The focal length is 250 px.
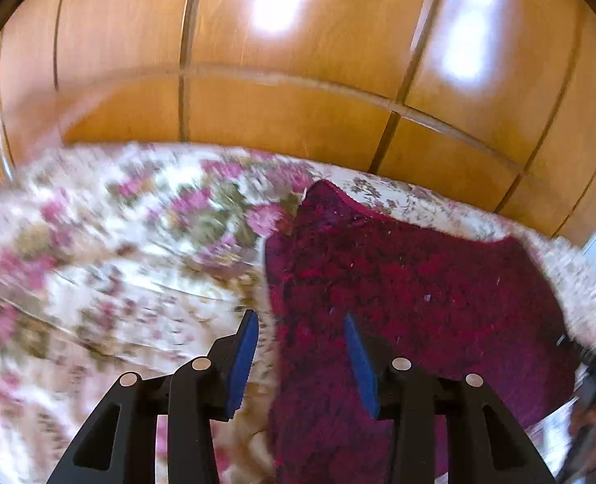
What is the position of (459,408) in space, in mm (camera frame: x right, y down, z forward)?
(50, 51, 53)

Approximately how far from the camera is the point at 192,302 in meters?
0.209

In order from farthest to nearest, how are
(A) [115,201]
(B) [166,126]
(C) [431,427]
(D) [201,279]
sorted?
(B) [166,126]
(A) [115,201]
(D) [201,279]
(C) [431,427]

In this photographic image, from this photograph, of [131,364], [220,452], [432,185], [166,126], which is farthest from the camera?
[432,185]

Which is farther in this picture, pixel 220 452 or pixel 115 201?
pixel 115 201

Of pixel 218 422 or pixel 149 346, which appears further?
pixel 149 346

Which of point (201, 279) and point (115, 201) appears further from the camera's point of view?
point (115, 201)

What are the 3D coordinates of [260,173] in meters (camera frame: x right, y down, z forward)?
(-0.053, -0.097, 0.346)

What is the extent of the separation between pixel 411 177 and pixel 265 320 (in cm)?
42.7

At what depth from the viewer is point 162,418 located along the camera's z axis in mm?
131

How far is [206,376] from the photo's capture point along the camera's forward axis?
6.7cm

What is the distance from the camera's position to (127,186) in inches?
11.23

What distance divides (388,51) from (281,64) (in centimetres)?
18.0

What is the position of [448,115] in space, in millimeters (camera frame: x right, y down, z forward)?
(282, -244, 372)

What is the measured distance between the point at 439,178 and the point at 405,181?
0.080 meters

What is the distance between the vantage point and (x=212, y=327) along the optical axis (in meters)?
0.198

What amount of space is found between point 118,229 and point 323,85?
1.229 feet

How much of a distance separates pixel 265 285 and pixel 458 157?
47.1 cm

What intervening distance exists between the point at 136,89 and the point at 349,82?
0.396 metres

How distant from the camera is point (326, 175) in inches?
15.68

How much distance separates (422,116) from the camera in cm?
38.4

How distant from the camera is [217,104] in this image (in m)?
0.390

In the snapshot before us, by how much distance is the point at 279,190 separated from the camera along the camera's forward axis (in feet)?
1.079
